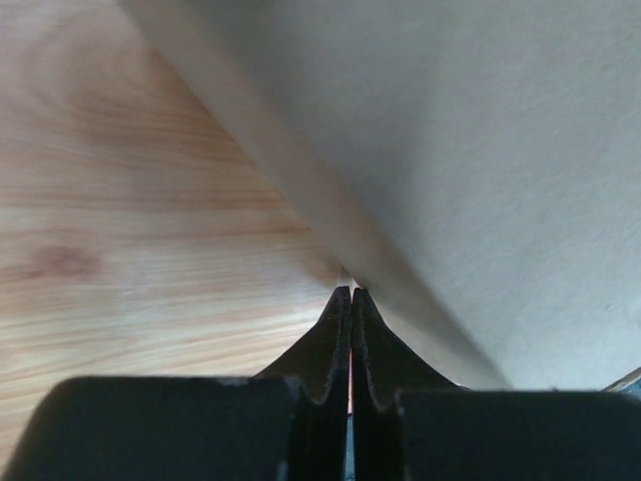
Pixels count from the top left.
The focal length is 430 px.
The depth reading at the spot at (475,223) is 109 millimetres.
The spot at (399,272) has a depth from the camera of 121 millimetres.
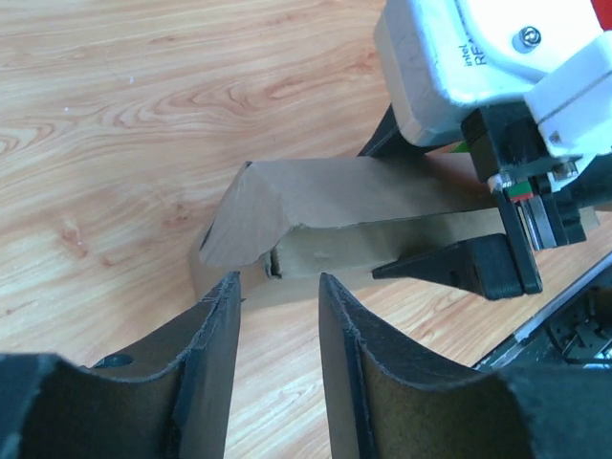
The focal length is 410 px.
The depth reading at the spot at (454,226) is 225 millimetres.
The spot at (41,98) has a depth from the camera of 338 millimetres.
